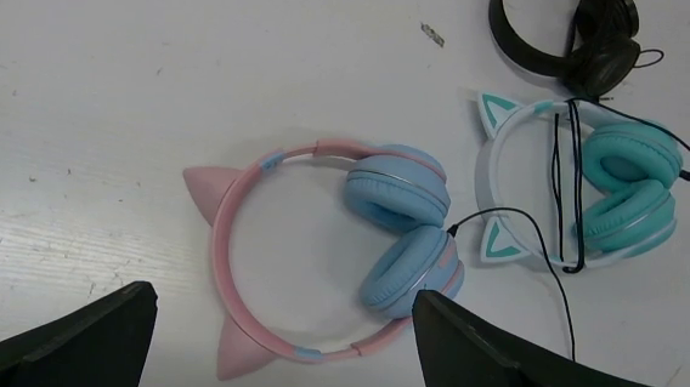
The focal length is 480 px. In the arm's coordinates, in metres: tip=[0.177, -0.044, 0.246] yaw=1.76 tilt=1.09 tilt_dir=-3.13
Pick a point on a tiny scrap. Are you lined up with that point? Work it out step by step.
Tiny scrap: pixel (426, 28)
Going straight down, the gripper lands at: (198, 314)
Gap right in the picture: about 0.214 m
Gap up in the picture: about 0.290 m
Picture right, in the arm's axes = (cos(yaw), sin(yaw)) = (cos(1.76), sin(1.76)) = (-0.188, 0.982)
Picture up, in the arm's axes = (-sin(yaw), cos(yaw)) = (-0.982, -0.188)
Move = gap right * picture right + gap up * picture up = 0.214 * (-0.188, 0.982) + 0.290 * (-0.982, -0.188) = (-0.325, 0.156) m
Target = tip + move = (0.177, -0.044) + (-0.325, 0.156) = (-0.148, 0.112) m
Distance to move = sqrt((-0.325)^2 + 0.156^2) = 0.361 m
Lined up (within 0.02 m)? 0.361 >= 0.02, so no
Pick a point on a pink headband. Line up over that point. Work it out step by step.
Pink headband: pixel (219, 189)
Going straight down, the gripper lands at: (198, 314)
Gap right in the picture: about 0.012 m
Gap up in the picture: about 0.101 m
Picture right, in the arm's axes = (cos(yaw), sin(yaw)) = (cos(1.76), sin(1.76)) = (-0.188, 0.982)
Picture up, in the arm's axes = (-sin(yaw), cos(yaw)) = (-0.982, -0.188)
Move = gap right * picture right + gap up * picture up = 0.012 * (-0.188, 0.982) + 0.101 * (-0.982, -0.188) = (-0.101, -0.007) m
Target = tip + move = (0.177, -0.044) + (-0.101, -0.007) = (0.076, -0.051) m
Distance to move = sqrt((-0.101)^2 + (-0.007)^2) = 0.101 m
Already lined up (within 0.02 m)? 0.101 >= 0.02, so no
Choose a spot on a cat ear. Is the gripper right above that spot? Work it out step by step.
Cat ear: pixel (497, 109)
Going straight down, the gripper lands at: (198, 314)
Gap right in the picture: about 0.275 m
Gap up in the picture: about 0.200 m
Picture right, in the arm's axes = (cos(yaw), sin(yaw)) = (cos(1.76), sin(1.76)) = (-0.188, 0.982)
Picture up, in the arm's axes = (-sin(yaw), cos(yaw)) = (-0.982, -0.188)
Move = gap right * picture right + gap up * picture up = 0.275 * (-0.188, 0.982) + 0.200 * (-0.982, -0.188) = (-0.248, 0.232) m
Target = tip + move = (0.177, -0.044) + (-0.248, 0.232) = (-0.071, 0.188) m
Distance to move = sqrt((-0.248)^2 + 0.232^2) = 0.340 m
Lined up (within 0.02 m)? 0.340 >= 0.02, so no
